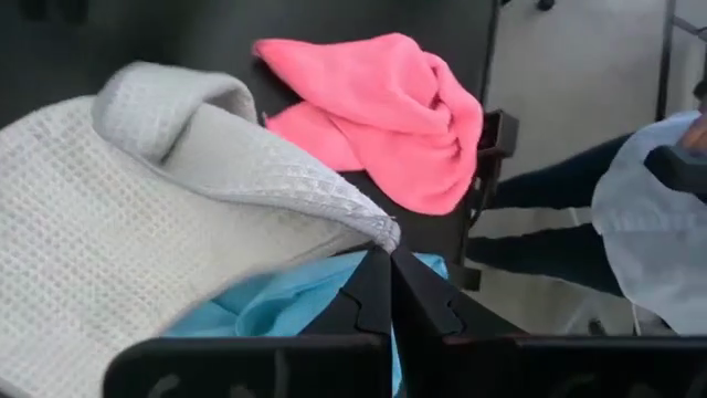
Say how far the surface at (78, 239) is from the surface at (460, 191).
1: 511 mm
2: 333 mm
2
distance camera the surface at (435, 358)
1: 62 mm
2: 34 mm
1
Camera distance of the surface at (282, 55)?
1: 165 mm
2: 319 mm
2
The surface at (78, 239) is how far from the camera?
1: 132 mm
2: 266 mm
2
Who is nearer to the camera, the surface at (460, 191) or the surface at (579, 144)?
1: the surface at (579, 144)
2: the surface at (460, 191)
2
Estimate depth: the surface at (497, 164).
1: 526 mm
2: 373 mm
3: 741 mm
2
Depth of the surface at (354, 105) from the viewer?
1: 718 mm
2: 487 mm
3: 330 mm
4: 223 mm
3
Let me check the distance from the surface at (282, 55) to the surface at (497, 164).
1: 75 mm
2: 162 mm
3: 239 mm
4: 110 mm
3
